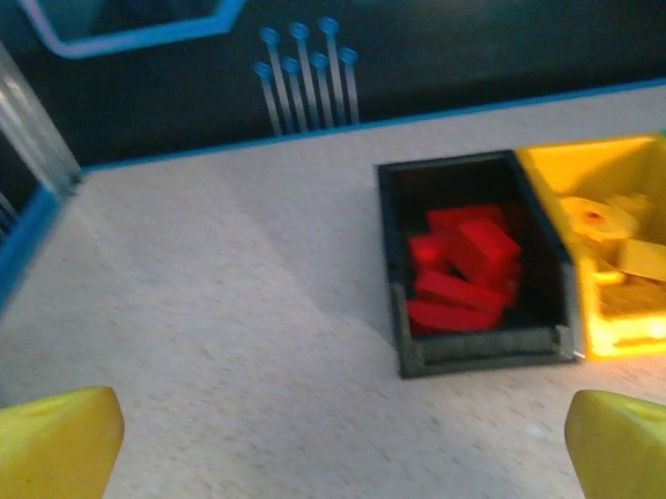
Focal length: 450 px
Operator: Can you tell if the black bin at (474,349) is more than 140 mm away from the camera?
Robot: Yes
Operator: The spot at (620,311) is how far from the camera in millimetres?
Robot: 316 mm
Operator: Does the spot at (342,67) lie beyond 1200 mm of the camera?
Robot: No
Operator: Estimate how far from the lens the spot at (520,447) is. Measure in millimetres.
Robot: 285 mm
Operator: Can you tell me which is farther away, the spot at (356,457) or the spot at (97,484)?
Robot: The spot at (356,457)
Operator: How far into the scene is the spot at (65,297), counting from the camera in millimetres?
Robot: 449 mm
